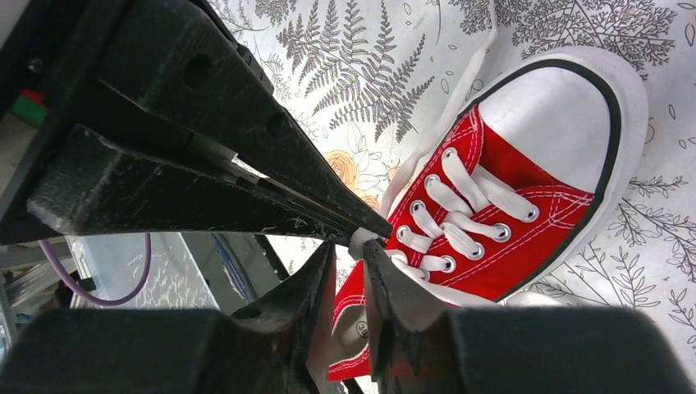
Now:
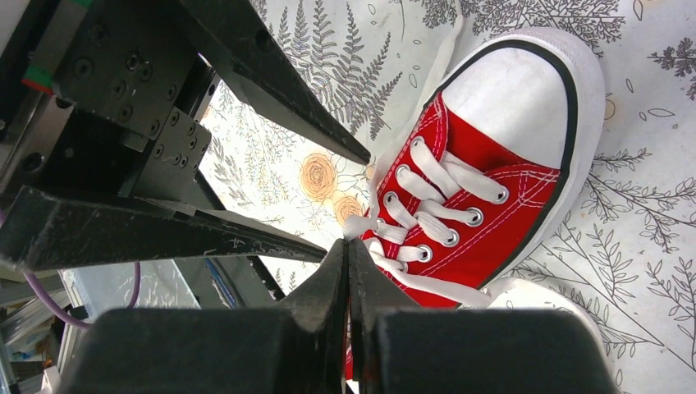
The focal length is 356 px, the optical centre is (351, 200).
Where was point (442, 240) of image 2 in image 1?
[467, 253]
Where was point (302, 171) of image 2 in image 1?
hidden
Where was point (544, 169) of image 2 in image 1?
[578, 192]
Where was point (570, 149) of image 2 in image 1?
[607, 175]
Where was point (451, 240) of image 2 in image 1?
[475, 253]
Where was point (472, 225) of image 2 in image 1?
[498, 240]
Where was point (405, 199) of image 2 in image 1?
[433, 209]
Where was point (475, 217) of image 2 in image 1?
[502, 233]
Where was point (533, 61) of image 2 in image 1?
[579, 84]
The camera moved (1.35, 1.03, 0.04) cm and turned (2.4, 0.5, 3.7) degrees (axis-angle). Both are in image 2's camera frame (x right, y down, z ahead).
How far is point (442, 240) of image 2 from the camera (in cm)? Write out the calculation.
Same point in image 1: (467, 253)
Lens distortion: small
Without the rotation = (467, 253) rotated by (-2.4, -0.5, -3.7) degrees = (468, 261)
Shift in x = 468 - 442 = 26 px
Pixels from centre = 468 - 351 = 117 px
Depth = (focal length * move right - pixels from centre * move ahead) / shift = (356 * 1.35 - 117 * 0.04) / 26 = (480.6 - 4.68) / 26 = 475.92 / 26 = 18.3 cm
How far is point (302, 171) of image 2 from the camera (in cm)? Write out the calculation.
Same point in image 1: hidden, so can't triangulate
Depth by eye ≈ 29.9 cm
